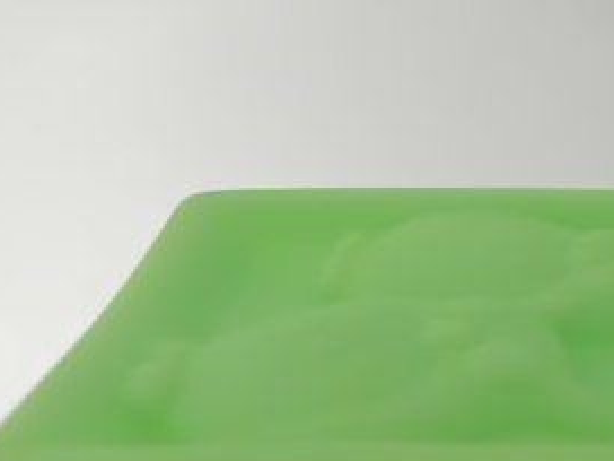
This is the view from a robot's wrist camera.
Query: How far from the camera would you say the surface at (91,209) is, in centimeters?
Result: Approximately 23.7 centimeters.
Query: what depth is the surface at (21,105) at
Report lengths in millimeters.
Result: Approximately 232 millimeters.
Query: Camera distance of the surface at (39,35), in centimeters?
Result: I'd estimate 22.7 centimeters.
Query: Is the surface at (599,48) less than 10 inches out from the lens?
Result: Yes
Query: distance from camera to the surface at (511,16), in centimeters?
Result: I'd estimate 21.4 centimeters.
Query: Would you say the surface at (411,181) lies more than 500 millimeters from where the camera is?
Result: No
